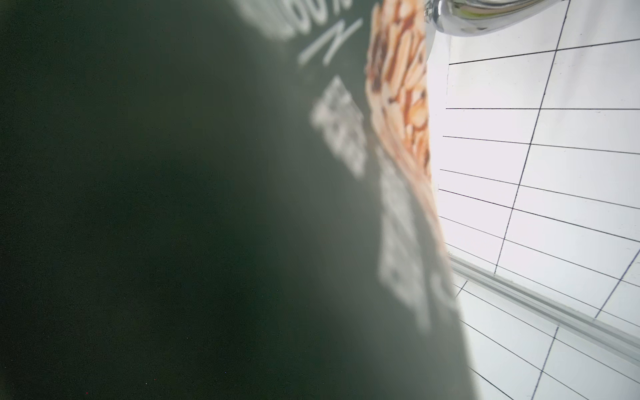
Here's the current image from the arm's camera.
Seen from the camera, point column 521, row 15 lies at a depth of 0.206 metres.
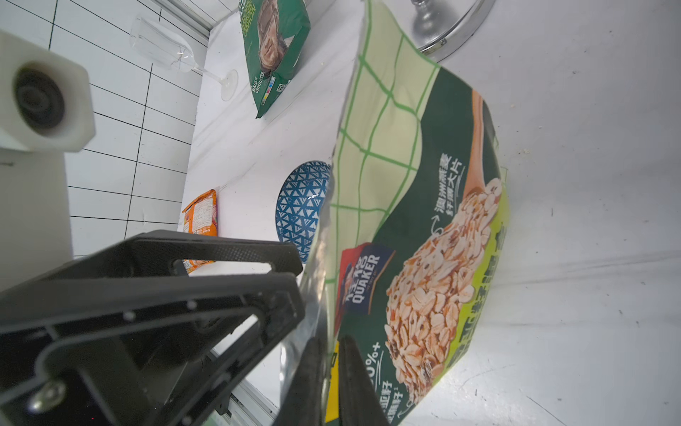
Seen from the camera, point column 338, row 241 lies at a depth of 0.085 metres.
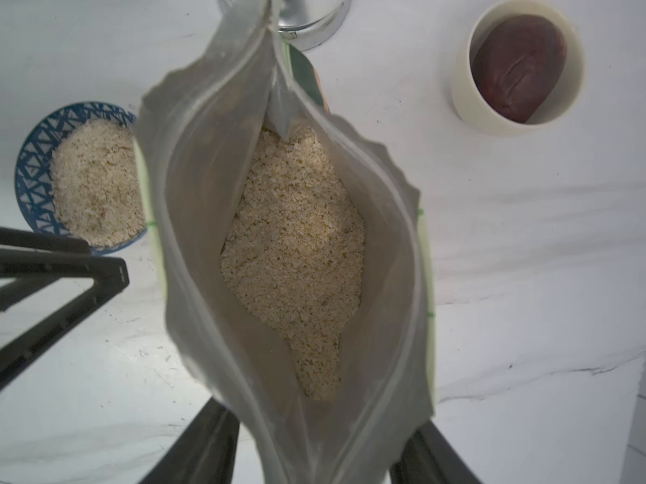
Seen from the camera, point column 89, row 310 lies at a depth of 0.113 metres.
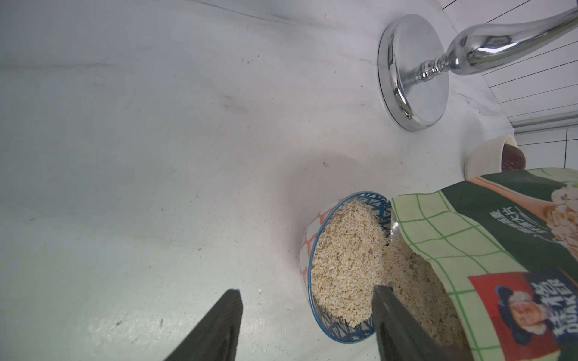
Seen from the camera, point column 142, row 209 lies at a depth of 0.139 metres.
